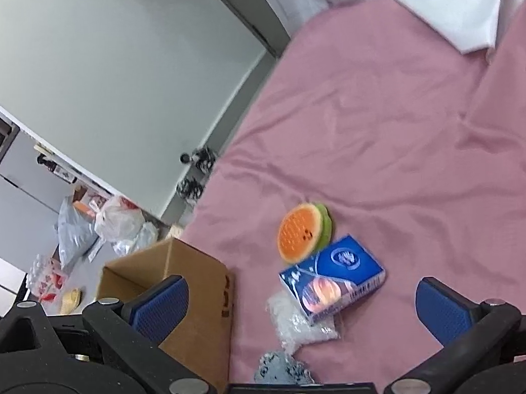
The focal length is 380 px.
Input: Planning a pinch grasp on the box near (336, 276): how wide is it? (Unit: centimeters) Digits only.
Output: 7.1
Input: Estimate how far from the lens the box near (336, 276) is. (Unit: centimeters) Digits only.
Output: 29.6
